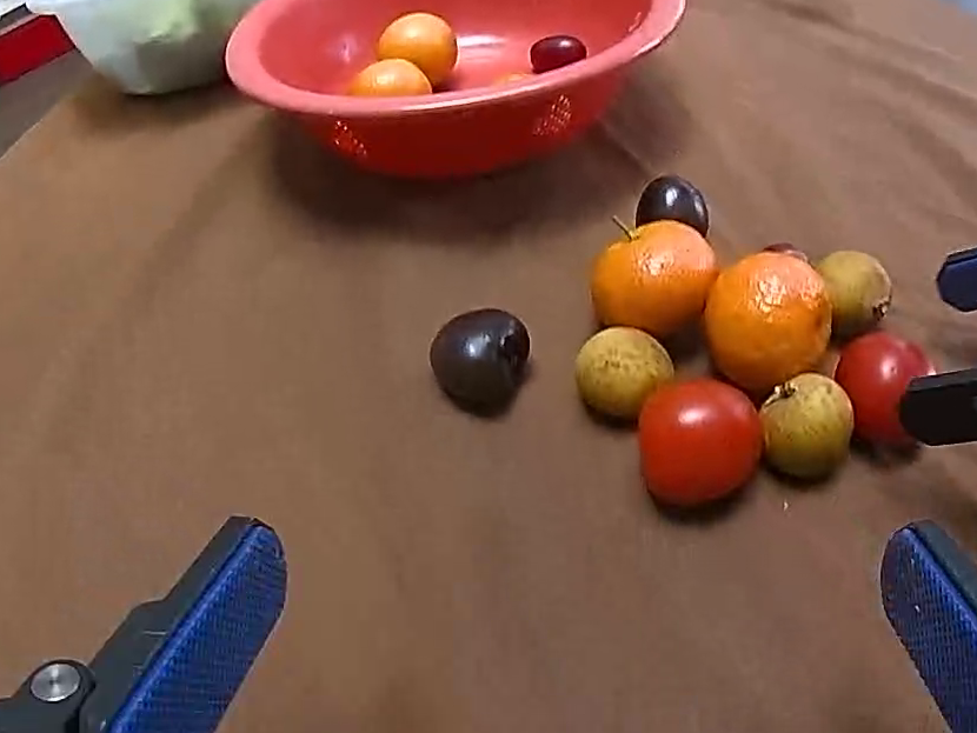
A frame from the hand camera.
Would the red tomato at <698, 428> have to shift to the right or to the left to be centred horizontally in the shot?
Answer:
Left.
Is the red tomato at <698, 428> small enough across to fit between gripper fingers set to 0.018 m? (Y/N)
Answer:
N.
